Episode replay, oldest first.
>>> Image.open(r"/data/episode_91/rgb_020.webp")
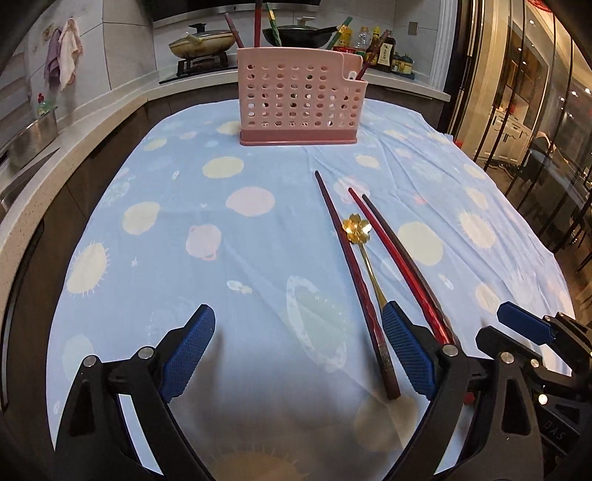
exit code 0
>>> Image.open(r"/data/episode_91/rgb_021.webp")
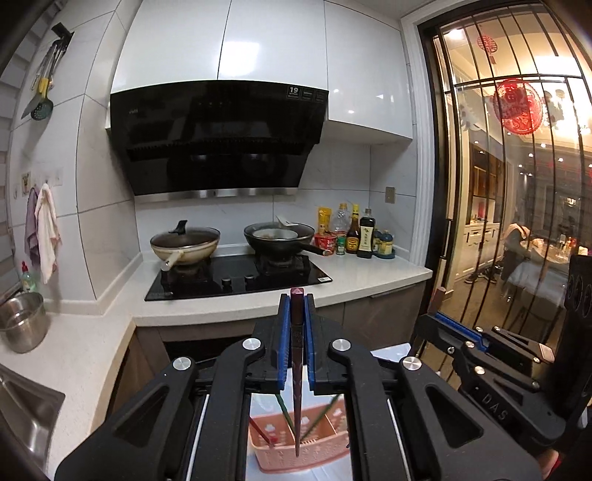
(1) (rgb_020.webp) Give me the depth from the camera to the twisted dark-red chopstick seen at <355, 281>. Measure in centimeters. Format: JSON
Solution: {"value_cm": 16.8}
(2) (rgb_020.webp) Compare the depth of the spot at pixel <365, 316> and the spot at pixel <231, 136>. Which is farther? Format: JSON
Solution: {"value": "spot at pixel <231, 136>"}
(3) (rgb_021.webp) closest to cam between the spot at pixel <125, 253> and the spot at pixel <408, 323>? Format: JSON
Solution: {"value": "spot at pixel <125, 253>"}
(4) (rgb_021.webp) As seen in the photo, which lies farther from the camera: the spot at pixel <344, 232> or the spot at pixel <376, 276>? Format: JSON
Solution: {"value": "spot at pixel <344, 232>"}
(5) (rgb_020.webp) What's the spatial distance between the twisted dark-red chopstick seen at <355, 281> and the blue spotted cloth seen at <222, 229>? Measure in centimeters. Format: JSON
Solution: {"value_cm": 12.2}
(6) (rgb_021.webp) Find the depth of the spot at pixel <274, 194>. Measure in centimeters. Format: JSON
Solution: {"value_cm": 120.7}
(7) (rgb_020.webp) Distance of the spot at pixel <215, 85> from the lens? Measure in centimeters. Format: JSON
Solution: {"value_cm": 60.9}
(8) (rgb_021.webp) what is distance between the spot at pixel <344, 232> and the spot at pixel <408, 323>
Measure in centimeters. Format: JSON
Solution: {"value_cm": 64.4}
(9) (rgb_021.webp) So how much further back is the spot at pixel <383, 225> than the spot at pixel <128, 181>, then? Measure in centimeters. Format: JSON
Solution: {"value_cm": 45.8}
